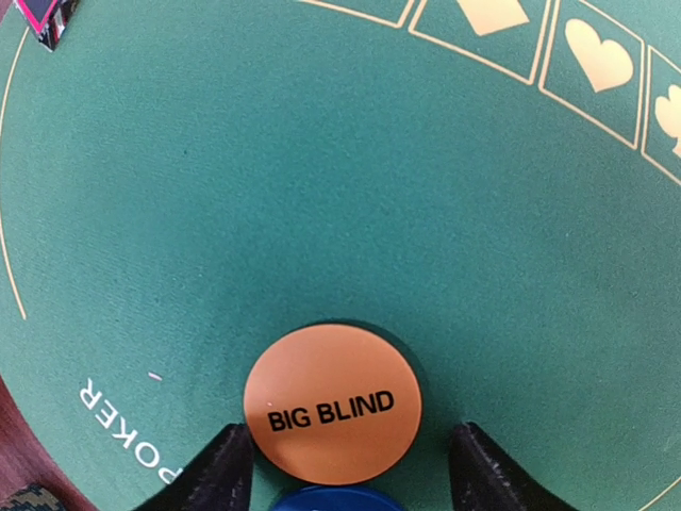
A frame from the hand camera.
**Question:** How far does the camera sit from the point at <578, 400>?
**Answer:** Approximately 9.2cm.

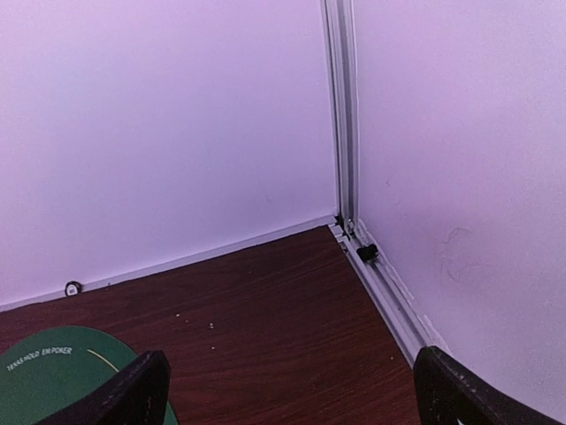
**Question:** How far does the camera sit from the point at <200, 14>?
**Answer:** Approximately 30.6cm.

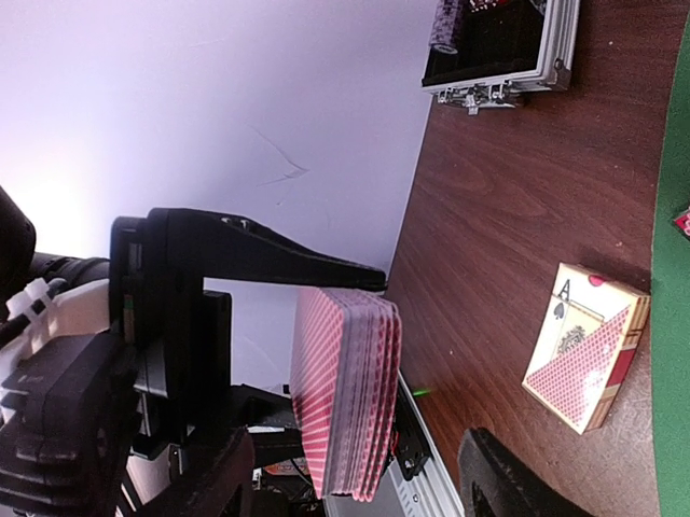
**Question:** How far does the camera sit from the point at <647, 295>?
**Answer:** Approximately 15.5cm.

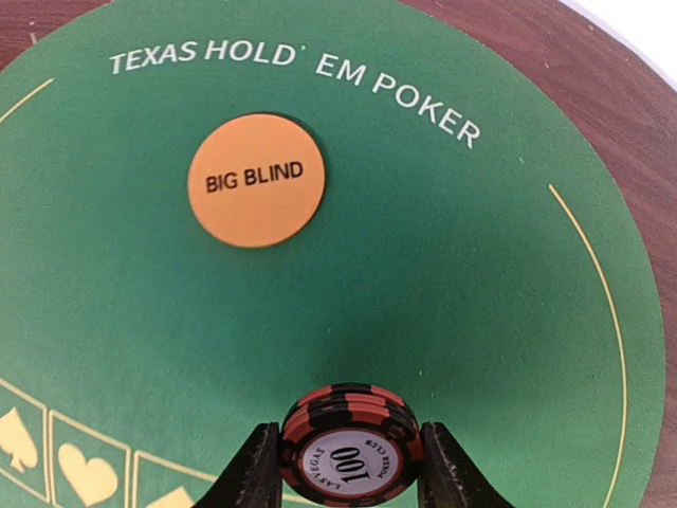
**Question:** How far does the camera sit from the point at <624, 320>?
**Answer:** Approximately 13.2cm.

